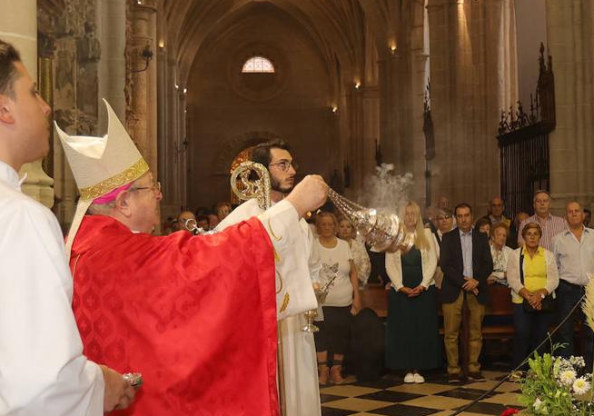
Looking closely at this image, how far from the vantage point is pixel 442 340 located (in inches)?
385

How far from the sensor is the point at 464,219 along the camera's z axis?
9.14m

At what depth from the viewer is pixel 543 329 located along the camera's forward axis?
28.6 ft

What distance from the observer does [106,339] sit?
121 inches

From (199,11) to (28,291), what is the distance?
36941mm

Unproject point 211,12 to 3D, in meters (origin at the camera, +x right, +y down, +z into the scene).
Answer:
(-3.48, -8.01, 38.92)

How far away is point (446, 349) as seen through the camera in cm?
913

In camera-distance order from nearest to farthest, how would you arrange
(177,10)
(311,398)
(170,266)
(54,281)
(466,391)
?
(54,281) → (170,266) → (311,398) → (466,391) → (177,10)

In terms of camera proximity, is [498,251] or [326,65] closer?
[498,251]

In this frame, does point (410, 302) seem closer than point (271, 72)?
Yes

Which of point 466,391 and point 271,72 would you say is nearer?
point 466,391

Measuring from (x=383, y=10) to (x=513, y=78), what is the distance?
33.0 ft

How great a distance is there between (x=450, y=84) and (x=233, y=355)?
17623 millimetres

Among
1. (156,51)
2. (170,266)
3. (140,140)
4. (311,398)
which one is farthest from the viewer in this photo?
(156,51)

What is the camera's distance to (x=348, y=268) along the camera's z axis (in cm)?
915

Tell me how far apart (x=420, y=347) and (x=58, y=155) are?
12.7 feet

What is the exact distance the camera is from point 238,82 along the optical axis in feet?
137

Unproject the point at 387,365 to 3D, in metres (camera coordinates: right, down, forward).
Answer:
(0.90, 1.57, 9.36)

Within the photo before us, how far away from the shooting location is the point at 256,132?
41.5 meters

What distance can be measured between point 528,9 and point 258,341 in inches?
654

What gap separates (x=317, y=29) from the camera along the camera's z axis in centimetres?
4037

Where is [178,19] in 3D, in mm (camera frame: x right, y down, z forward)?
(-4116, -6591, 33382)

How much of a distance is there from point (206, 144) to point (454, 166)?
23.3 m
